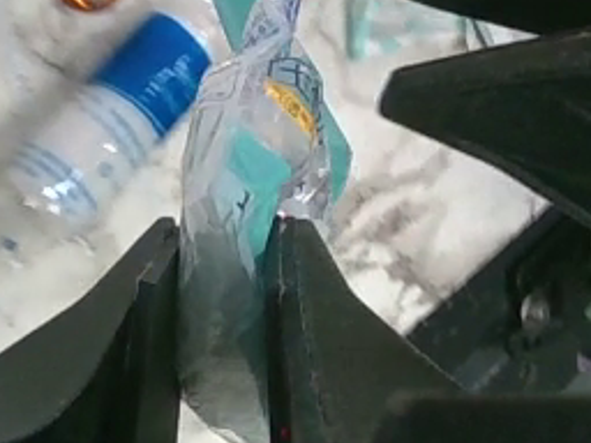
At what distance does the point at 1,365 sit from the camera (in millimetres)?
88

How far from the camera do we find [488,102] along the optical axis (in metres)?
0.181

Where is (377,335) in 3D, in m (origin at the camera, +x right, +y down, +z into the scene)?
(0.008, 0.012, 0.096)

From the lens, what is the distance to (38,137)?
0.290m

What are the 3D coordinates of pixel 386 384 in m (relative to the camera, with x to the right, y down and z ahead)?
(0.008, 0.014, 0.082)

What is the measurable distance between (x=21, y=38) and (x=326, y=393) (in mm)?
249

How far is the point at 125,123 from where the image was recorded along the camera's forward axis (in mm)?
295

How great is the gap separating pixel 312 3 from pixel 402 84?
0.211 m

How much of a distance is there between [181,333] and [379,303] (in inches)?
13.37

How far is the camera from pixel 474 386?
53.2 centimetres

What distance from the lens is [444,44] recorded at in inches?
17.71

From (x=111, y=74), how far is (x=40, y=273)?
3.03 inches

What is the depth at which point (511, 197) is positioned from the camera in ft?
1.712

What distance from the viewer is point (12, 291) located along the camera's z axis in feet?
1.035

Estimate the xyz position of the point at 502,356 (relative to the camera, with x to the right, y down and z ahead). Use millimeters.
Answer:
(121, 78, 546)

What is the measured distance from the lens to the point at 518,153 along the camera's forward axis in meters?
0.191

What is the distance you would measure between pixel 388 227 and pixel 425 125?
263mm
